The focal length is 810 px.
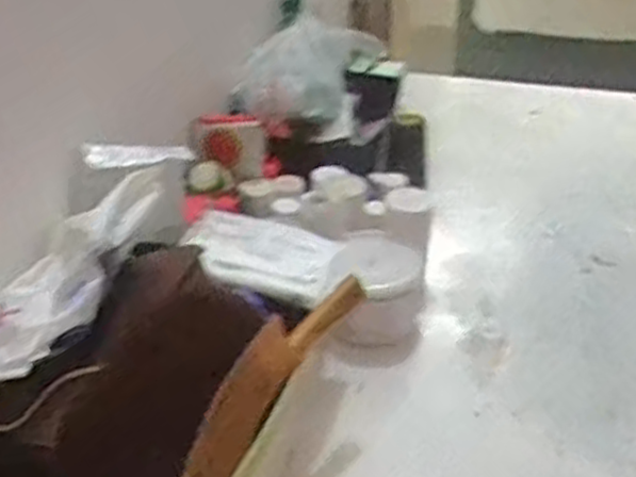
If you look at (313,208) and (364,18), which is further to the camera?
(364,18)

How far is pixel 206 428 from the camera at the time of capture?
0.561 metres

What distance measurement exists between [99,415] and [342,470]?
0.820ft

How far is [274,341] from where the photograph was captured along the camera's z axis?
60.4cm

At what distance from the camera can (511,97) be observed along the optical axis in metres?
1.455

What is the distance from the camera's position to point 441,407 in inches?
30.02

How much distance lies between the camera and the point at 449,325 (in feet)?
2.814

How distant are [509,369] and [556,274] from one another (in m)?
0.192

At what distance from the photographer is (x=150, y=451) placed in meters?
0.539

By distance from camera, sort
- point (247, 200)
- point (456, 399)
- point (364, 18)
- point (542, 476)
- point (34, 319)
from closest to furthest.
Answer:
point (34, 319) → point (542, 476) → point (456, 399) → point (247, 200) → point (364, 18)

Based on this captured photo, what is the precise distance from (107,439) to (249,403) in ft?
0.342

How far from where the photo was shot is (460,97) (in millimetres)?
1524

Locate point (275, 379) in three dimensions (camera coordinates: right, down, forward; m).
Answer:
(-0.032, 0.105, 0.598)

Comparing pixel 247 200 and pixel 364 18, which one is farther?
pixel 364 18

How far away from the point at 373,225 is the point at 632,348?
0.301 meters

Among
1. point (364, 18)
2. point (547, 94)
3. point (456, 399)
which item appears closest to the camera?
point (456, 399)

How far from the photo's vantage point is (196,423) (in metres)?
0.559

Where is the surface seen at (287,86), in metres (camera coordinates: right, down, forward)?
(-0.039, -0.193, 1.021)

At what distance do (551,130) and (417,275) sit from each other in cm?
63.0

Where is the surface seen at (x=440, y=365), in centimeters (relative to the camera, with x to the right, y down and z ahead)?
(12.3, 12.8, 80.9)

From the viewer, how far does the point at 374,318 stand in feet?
2.685

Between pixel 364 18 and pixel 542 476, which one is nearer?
pixel 542 476

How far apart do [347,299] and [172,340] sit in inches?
6.73
